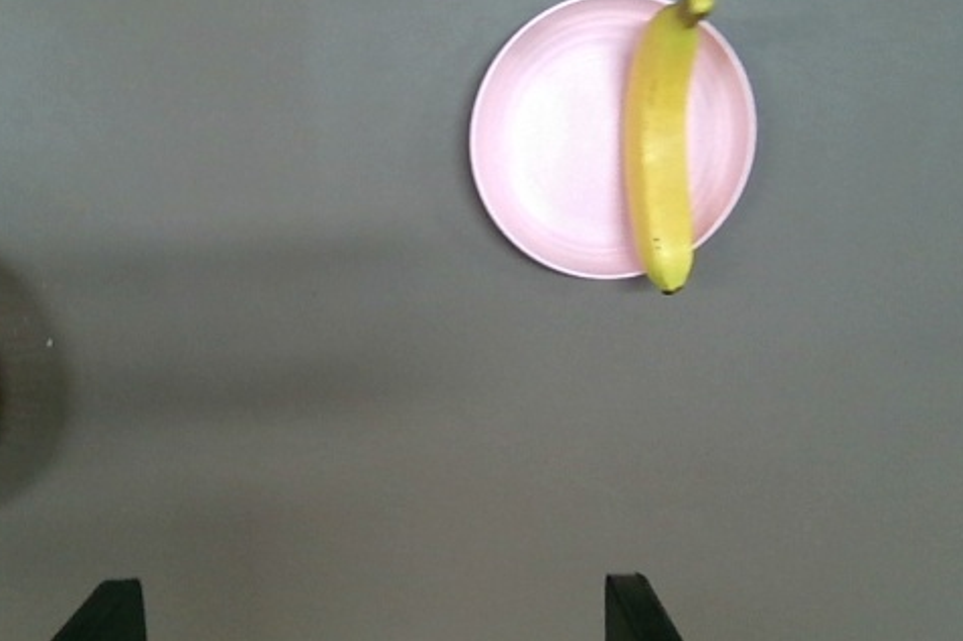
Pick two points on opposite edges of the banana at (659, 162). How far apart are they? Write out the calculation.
Actual size ≈ 17.7 cm
Edges: (650, 278), (672, 4)
Size in the image = √((672 - 650)² + (278 - 4)²) = 275 px
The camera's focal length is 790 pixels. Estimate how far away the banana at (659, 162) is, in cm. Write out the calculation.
Distance from the camera = focal length × actual size / size in the image = 790 × 17.7 / 275 = 50.8 cm
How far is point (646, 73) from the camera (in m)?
0.513
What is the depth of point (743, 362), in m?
0.602
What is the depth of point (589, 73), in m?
0.553
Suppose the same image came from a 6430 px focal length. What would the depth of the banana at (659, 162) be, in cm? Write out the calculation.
Distance from the camera = focal length × actual size / size in the image = 6430 × 17.7 / 275 = 413.9 cm
